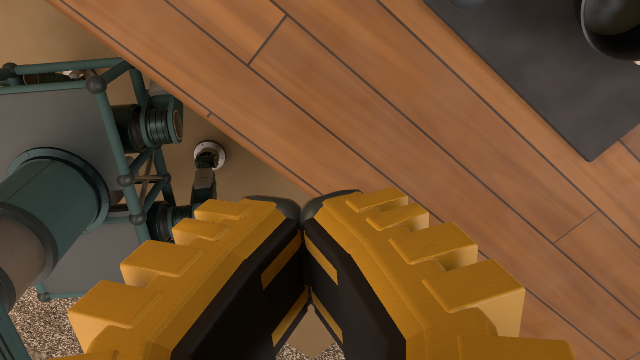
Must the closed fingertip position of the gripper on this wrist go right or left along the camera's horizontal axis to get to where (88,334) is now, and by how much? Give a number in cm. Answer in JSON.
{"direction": "left", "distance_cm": 3.8}

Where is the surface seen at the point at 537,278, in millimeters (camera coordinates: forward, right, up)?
(552, 254, -115)

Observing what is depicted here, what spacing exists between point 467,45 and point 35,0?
1.237 metres

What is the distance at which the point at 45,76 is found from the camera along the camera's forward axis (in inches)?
44.80

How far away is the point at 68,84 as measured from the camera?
83.1cm

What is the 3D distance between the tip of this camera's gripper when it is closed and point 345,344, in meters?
0.021

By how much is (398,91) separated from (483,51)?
8.2 cm

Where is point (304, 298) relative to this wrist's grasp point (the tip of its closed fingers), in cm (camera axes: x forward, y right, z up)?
(0.3, -0.1, -0.8)

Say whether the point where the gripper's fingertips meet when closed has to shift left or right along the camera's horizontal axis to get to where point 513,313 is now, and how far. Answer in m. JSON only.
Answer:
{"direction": "right", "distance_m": 0.036}

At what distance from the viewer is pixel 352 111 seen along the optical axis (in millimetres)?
460

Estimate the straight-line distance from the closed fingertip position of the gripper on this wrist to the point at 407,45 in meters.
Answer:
0.354

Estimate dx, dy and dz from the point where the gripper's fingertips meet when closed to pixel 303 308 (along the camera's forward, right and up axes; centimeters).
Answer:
(0.3, -0.1, -1.1)

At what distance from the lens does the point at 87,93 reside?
83.3 cm

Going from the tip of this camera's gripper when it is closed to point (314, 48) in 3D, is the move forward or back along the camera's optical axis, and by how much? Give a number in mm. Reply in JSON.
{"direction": "forward", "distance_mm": 316}

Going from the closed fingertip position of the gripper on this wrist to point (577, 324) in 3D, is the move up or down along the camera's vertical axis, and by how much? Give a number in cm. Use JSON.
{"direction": "down", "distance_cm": 15.7}

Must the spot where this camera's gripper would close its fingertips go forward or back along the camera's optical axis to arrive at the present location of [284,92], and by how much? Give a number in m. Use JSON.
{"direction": "forward", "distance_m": 0.336}

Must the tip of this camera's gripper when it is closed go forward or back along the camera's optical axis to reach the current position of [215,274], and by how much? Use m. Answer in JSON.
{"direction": "back", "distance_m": 0.025}

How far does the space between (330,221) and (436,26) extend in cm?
36.3

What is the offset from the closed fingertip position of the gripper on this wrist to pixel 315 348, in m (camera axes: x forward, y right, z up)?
(1.692, -0.014, -0.622)

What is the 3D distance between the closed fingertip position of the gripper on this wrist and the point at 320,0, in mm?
346
